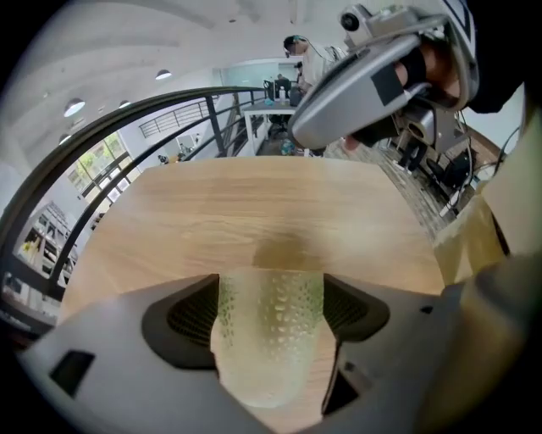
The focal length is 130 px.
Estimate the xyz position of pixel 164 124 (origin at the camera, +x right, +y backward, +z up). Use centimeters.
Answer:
(-445.8, -375.7, 381.7)

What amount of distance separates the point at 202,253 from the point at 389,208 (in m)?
0.312

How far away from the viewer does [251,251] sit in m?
0.152

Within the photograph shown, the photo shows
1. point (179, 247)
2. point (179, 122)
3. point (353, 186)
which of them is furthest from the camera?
point (179, 122)

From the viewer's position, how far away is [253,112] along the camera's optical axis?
1.161 meters

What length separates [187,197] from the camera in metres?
0.223

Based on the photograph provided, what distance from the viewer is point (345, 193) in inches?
8.39

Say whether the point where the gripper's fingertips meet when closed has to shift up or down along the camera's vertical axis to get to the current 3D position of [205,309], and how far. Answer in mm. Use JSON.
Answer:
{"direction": "down", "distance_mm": 19}

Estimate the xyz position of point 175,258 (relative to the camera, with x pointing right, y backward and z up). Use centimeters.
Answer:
(-12.8, -14.4, -5.8)

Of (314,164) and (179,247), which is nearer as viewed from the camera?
(179,247)

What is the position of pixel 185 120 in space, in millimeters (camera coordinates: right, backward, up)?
(-3463, -3891, 3804)

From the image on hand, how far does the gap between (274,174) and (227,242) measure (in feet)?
0.546

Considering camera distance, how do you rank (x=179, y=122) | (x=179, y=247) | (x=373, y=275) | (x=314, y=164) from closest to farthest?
(x=373, y=275) → (x=179, y=247) → (x=314, y=164) → (x=179, y=122)

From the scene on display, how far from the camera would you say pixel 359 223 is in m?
0.171

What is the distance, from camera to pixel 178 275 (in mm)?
129

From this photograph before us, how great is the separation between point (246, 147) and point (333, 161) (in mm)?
1685

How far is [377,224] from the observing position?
168 millimetres

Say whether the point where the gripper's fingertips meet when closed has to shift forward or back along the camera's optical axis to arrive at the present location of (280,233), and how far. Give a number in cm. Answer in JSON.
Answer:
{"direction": "forward", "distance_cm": 5.7}

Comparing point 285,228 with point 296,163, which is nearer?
point 285,228

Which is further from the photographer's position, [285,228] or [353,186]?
[353,186]

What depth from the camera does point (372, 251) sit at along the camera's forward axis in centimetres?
14.1

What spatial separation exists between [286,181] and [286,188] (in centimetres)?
2.1

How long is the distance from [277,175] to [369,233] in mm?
193

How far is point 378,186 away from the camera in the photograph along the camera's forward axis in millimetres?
225

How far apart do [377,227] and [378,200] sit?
0.234ft

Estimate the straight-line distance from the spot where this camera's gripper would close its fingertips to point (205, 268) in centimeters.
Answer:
9.1

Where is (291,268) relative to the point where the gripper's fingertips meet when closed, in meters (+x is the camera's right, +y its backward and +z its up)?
(0.015, -0.026, -0.007)
